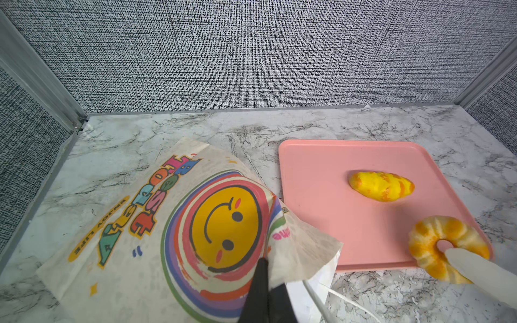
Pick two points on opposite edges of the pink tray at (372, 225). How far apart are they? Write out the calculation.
Real size ~ 29.1 cm
Opposite edges: (383, 141), (389, 268)
Size in pixels = sqrt((389 - 383)**2 + (268 - 141)**2) = 127 px
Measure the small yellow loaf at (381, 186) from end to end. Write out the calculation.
Real size ~ 12.6 cm
Opposite edges: (349, 183), (413, 190)
Size in pixels = sqrt((413 - 349)**2 + (190 - 183)**2) = 64 px
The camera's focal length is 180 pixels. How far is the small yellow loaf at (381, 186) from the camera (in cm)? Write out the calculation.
Distance = focal length * real size / size in pixels = 180 * 12.6 / 64 = 35.4 cm
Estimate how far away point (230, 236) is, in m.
0.127
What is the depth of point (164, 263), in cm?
13.1
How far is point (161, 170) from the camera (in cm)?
21.4
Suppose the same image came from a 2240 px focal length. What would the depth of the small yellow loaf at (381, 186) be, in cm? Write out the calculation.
Distance = focal length * real size / size in pixels = 2240 * 12.6 / 64 = 441.0 cm
